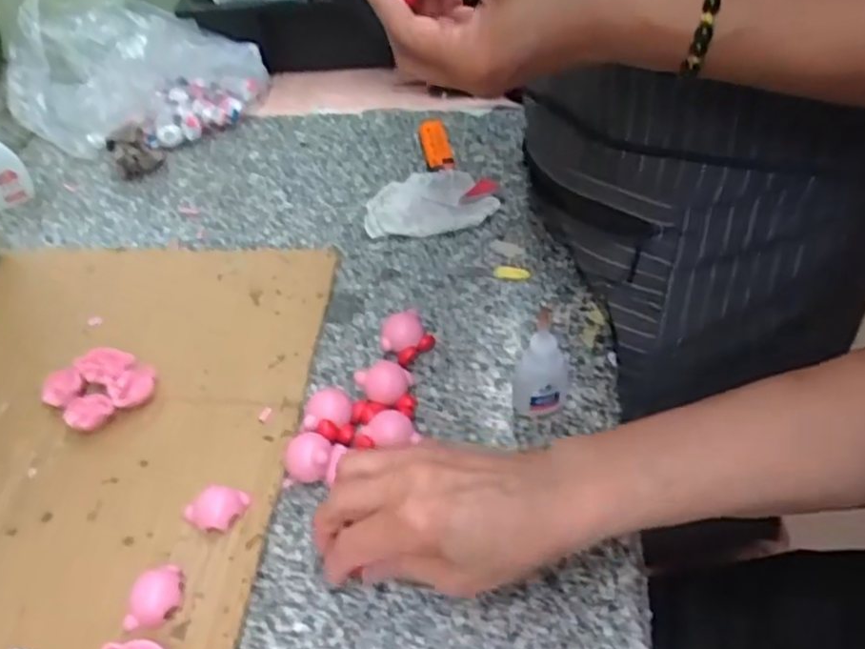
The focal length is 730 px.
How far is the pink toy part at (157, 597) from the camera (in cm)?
38.8
